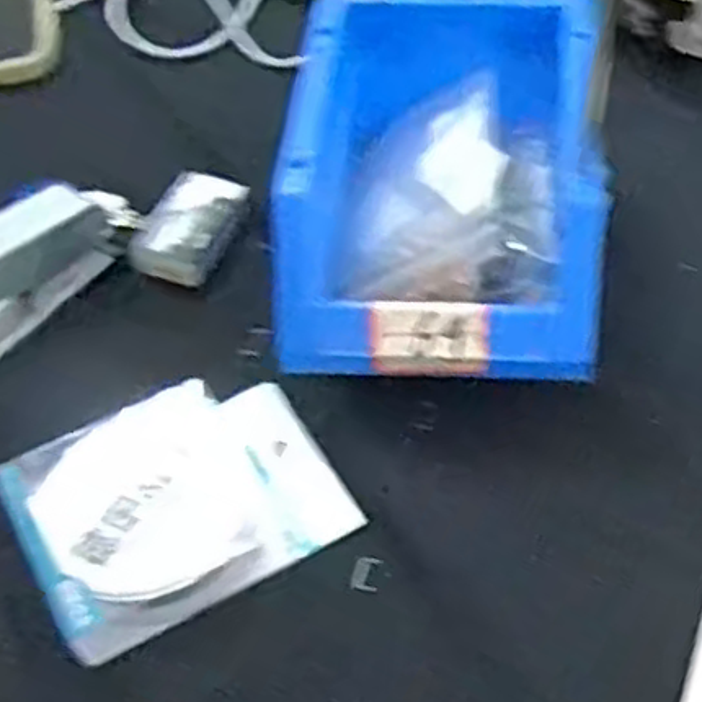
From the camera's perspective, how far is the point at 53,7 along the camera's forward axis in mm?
593

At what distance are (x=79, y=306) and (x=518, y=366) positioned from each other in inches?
7.96

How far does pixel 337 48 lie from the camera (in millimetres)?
454

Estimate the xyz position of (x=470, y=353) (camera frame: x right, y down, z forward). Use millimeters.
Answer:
(48, 2, 407)

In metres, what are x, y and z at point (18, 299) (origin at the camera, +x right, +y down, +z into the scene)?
(-0.139, -0.019, 0.461)

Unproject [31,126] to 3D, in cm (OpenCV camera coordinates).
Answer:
(-16.7, -11.6, 58.9)

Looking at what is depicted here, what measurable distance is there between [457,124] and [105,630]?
0.25m

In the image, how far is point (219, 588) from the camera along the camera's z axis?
38.9 centimetres

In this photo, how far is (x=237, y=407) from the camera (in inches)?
17.28

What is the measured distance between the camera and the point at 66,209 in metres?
0.46

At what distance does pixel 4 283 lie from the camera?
1.486ft

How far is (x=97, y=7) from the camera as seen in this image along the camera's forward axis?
582 millimetres

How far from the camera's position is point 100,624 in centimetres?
36.0

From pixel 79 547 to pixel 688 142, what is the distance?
344 mm

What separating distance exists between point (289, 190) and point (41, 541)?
0.527 ft

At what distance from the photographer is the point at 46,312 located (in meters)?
0.47
